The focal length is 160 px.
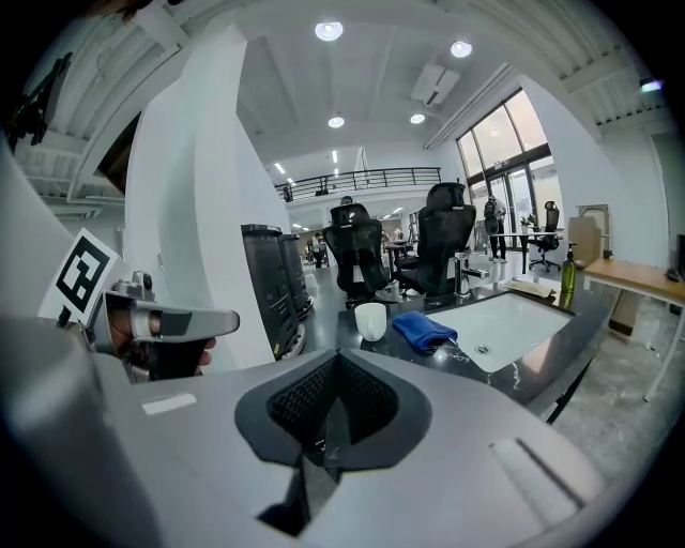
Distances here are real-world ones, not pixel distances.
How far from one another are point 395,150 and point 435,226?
6312 millimetres

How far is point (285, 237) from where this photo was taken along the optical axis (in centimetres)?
171.1

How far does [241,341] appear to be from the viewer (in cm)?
50.2

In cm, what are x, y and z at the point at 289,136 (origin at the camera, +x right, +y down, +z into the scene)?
(-187.3, -480.5, 456.5)

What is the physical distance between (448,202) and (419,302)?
752 mm

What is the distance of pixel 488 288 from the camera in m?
0.549

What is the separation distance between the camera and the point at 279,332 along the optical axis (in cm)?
105.2

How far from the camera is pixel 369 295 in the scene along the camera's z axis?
4.832 ft

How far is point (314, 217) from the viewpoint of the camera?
5582mm

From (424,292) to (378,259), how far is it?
1.559 ft

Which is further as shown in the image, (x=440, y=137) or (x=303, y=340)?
(x=440, y=137)

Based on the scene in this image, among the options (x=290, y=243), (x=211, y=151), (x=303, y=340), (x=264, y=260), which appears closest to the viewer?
(x=211, y=151)

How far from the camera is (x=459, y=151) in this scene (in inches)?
164.81

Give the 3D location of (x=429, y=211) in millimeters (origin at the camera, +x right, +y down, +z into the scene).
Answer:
(551, -383, 911)

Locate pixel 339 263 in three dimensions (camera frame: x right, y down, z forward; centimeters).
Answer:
(-2.5, -7.7, 150.0)

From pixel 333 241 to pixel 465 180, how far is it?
19.760 feet

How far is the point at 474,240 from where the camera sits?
489.2cm

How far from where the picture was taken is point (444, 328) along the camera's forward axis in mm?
343

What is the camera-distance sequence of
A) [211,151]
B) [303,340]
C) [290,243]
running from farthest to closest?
[290,243] > [303,340] > [211,151]

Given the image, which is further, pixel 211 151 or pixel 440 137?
pixel 440 137

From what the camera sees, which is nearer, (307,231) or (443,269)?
(443,269)

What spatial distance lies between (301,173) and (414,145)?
461.1 cm

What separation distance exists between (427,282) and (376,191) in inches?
205.11
